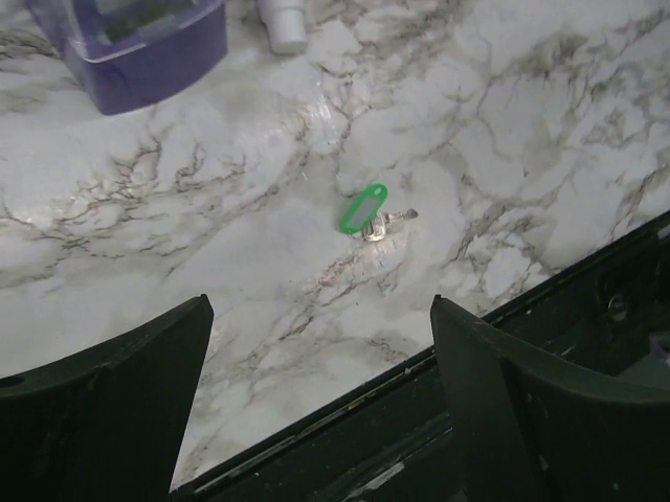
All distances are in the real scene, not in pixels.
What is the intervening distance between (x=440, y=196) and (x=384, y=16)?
5.89 inches

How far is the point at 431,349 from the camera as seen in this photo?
0.360 meters

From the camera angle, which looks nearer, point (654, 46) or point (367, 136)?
point (367, 136)

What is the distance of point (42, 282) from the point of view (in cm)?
24.8

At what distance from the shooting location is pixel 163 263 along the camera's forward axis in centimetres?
27.3

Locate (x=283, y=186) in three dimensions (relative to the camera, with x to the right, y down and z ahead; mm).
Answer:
(-40, -51, 300)

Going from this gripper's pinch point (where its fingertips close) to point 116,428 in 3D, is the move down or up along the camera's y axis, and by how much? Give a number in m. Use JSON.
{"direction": "down", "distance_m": 0.018}

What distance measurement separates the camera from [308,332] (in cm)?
31.5

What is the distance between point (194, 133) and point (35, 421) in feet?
0.795

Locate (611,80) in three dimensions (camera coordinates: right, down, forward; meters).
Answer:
(0.284, -0.182, 0.419)

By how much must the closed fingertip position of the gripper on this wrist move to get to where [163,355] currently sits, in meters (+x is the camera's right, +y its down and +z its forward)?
(-0.040, 0.008, -0.040)

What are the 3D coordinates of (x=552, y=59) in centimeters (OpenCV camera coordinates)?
(20.5, -18.8, 38.7)

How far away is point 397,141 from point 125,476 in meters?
0.296

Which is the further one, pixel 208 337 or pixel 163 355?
pixel 208 337

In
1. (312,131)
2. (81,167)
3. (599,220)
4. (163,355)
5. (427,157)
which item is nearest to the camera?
(163,355)

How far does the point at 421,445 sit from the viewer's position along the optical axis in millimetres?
361

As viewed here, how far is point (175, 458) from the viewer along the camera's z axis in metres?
0.118

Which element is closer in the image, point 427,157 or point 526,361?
point 526,361

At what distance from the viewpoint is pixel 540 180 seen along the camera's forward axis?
0.393 meters

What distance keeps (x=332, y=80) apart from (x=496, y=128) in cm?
16.1

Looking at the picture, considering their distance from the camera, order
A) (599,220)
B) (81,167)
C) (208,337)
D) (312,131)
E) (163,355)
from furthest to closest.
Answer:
1. (599,220)
2. (312,131)
3. (81,167)
4. (208,337)
5. (163,355)

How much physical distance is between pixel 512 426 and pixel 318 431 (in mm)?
270

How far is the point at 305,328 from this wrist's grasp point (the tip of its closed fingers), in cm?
17.1

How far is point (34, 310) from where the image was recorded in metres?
0.248

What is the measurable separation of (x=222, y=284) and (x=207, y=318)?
0.478ft

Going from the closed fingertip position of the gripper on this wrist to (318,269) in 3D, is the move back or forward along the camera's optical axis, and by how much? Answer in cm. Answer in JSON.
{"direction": "forward", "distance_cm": 16.6}

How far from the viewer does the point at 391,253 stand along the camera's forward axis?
337mm
